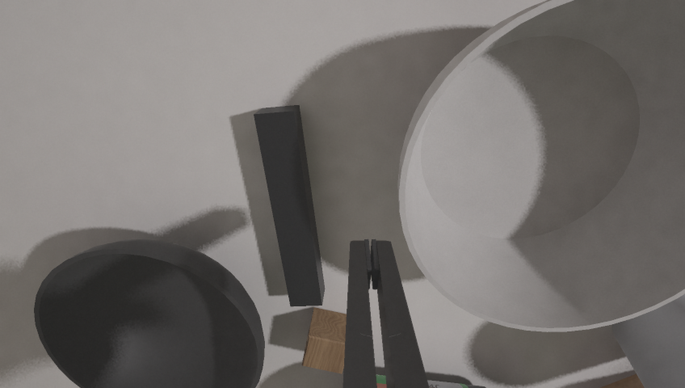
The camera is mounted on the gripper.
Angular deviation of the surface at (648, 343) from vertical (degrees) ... 8
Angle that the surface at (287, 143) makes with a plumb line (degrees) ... 90
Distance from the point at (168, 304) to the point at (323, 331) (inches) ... 4.5
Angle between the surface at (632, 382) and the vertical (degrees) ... 0
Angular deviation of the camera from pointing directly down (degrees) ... 24
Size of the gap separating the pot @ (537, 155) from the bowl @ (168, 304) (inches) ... 4.0
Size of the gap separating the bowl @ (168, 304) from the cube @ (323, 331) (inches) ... 1.0
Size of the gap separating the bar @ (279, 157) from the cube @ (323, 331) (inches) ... 0.6
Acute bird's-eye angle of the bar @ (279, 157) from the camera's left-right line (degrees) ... 85
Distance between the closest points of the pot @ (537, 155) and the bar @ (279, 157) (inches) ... 2.2
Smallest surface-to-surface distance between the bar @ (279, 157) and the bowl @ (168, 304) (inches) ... 0.8
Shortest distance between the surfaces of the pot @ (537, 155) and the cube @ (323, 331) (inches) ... 3.4
